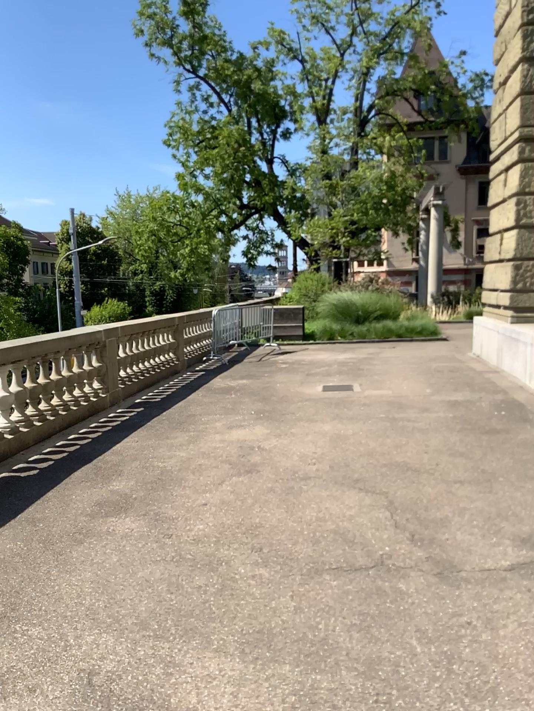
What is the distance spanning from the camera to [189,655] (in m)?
2.47

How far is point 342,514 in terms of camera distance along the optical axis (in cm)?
388

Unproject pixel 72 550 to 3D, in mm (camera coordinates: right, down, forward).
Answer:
(-1170, 1224, 3570)

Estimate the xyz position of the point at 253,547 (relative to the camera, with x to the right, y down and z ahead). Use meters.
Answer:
(-0.07, 1.17, 3.46)

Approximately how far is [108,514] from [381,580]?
202cm

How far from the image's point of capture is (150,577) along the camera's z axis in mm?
3174

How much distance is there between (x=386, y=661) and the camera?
7.74 ft

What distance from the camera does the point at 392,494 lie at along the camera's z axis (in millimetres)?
4172

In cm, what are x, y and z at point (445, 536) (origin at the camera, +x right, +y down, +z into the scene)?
(106, 111, 349)

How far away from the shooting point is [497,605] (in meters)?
2.72

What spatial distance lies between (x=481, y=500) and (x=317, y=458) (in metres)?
1.42

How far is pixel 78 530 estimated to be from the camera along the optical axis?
12.7ft

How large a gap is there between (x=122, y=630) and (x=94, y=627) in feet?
0.46

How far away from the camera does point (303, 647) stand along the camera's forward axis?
248 centimetres

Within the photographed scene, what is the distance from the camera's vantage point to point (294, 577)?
3.09m
